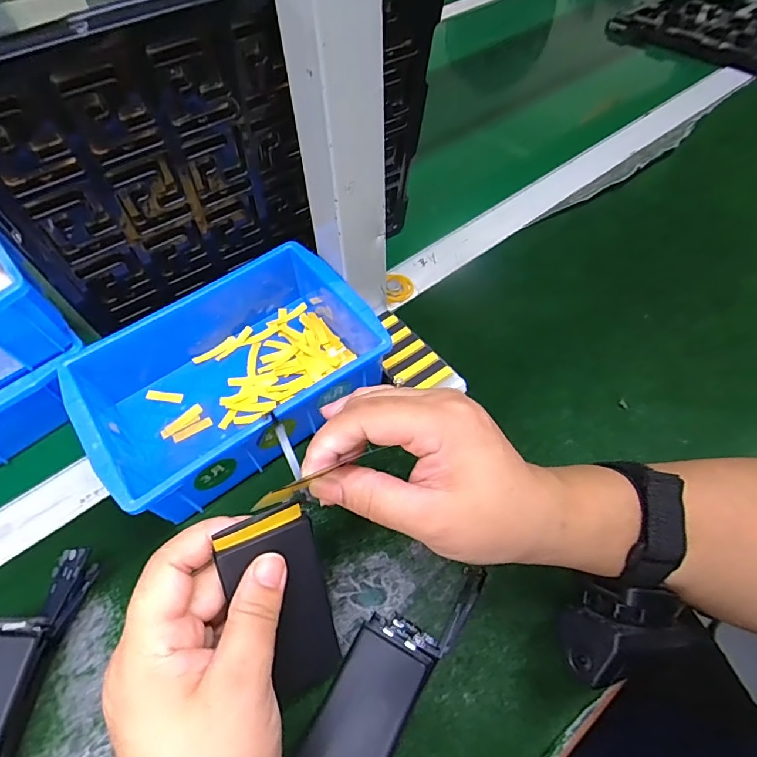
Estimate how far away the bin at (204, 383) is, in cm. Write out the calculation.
Endpoints: (91, 468), (356, 291)
Real span ≈ 23.7 cm
Span in pixels = √((356 - 91)² + (468 - 291)²) = 319 px
Focal length ≈ 460 px
Depth = focal length × real span / span in pixels = 460 × 23.7 / 319 = 34.2 cm
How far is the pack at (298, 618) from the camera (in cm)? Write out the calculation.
Endpoints: (253, 515), (308, 691)
Real span ≈ 8.8 cm
Span in pixels = √((308 - 253)² + (691 - 515)²) = 184 px
Depth = focal length × real span / span in pixels = 460 × 8.8 / 184 = 22.0 cm
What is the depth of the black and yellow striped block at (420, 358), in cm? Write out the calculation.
Endpoints: (381, 313), (465, 391)
Real span ≈ 9.2 cm
Span in pixels = √((465 - 381)² + (391 - 313)²) = 115 px
Depth = focal length × real span / span in pixels = 460 × 9.2 / 115 = 36.8 cm
